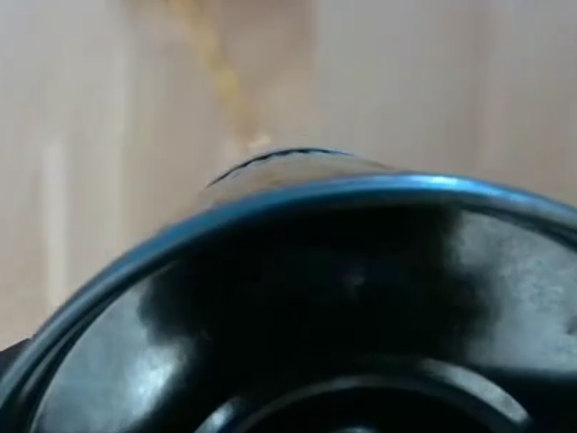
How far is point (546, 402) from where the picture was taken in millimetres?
70

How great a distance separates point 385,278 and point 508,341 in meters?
0.022

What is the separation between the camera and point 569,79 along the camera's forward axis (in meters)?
0.245

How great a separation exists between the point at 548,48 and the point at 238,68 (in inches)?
6.33

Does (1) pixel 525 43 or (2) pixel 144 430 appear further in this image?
(1) pixel 525 43

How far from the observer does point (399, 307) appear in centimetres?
6.5

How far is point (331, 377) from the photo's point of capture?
0.215 feet

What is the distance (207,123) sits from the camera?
241 millimetres

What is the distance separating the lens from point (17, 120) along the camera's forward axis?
0.236 m

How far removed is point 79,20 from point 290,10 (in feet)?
0.358

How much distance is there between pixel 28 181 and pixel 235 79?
0.407 ft

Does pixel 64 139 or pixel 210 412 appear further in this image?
pixel 64 139

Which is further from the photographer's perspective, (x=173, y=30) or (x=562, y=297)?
(x=173, y=30)

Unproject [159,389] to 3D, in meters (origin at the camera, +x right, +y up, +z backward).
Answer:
(-0.019, -0.026, -0.066)

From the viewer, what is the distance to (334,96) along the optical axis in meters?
0.242

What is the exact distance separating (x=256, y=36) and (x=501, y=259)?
20.5 centimetres

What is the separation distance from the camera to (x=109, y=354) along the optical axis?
0.064m

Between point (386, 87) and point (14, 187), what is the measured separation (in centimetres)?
20.6

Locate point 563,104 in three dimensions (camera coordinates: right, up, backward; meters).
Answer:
(0.144, 0.059, -0.247)

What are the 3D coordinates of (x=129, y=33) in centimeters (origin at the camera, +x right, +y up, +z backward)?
(-8.3, 9.5, -23.4)

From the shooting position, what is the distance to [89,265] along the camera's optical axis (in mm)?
245
